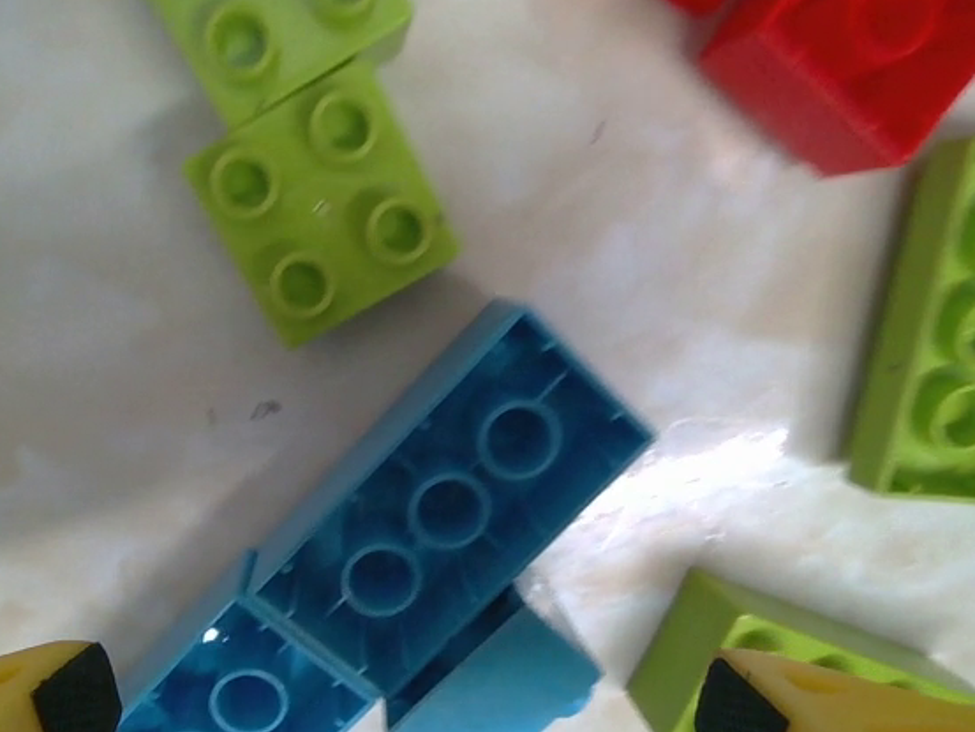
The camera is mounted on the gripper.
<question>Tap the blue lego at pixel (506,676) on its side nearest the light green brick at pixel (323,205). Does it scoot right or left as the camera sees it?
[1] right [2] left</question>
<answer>1</answer>
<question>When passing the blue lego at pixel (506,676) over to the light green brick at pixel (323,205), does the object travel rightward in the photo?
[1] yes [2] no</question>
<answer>2</answer>
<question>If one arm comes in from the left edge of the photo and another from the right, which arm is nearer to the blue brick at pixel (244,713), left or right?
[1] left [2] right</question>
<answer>1</answer>
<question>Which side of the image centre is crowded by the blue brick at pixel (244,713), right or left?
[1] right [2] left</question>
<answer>2</answer>
